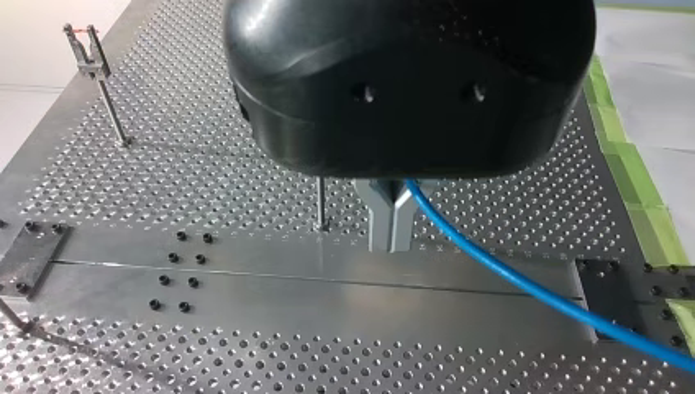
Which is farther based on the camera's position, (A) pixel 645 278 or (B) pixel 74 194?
(B) pixel 74 194

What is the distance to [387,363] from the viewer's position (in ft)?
1.568

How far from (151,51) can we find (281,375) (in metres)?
0.616

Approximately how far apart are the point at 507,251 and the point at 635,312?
0.460 ft

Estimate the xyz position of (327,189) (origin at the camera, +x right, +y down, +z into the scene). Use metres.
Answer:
(-0.032, -0.023, 0.634)

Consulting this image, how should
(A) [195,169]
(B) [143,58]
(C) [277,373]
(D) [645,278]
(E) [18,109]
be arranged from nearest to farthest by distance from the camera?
(C) [277,373] → (D) [645,278] → (A) [195,169] → (B) [143,58] → (E) [18,109]

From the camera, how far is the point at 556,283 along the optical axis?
0.547m

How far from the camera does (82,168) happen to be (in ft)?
2.116

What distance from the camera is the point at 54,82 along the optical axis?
6.102 ft

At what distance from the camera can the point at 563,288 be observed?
1.782 ft

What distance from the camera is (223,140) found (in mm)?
690

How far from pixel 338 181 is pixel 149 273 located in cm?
24.9

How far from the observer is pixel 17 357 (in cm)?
47.2

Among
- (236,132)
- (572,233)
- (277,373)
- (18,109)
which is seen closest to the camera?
(277,373)

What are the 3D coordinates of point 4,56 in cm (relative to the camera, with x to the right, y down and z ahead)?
(-124.5, -54.1, 178.3)

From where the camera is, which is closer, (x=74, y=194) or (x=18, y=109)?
(x=74, y=194)

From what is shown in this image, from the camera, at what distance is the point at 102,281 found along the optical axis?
1.742ft

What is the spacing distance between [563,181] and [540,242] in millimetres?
117

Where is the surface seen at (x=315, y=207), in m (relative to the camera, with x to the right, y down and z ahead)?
(-0.045, 0.000, 0.612)

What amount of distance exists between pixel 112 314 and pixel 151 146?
10.12 inches

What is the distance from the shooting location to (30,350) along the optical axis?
477 mm

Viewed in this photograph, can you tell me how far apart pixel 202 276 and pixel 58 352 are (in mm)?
148

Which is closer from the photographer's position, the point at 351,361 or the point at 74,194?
the point at 351,361
